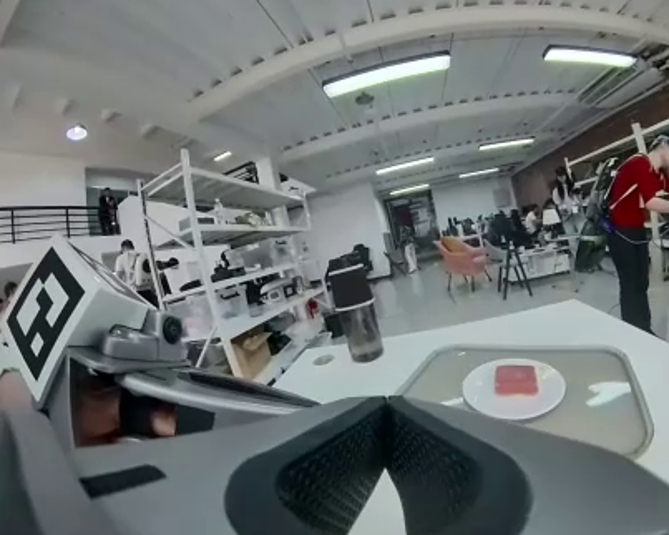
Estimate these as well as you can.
Distance to point (399,138) exceeds distance to point (502,304) by how much in meters?
1.69m behind.

What is the depth value of point (341,206) in meters?
Depth: 5.44m.

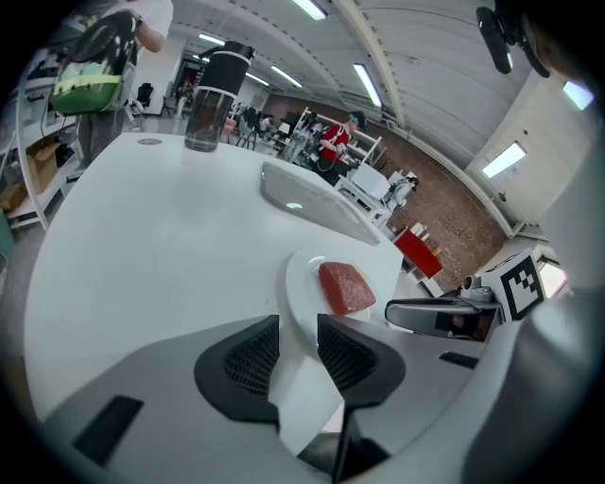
What is the depth value of point (263,141) in meters?
Depth: 2.94m.

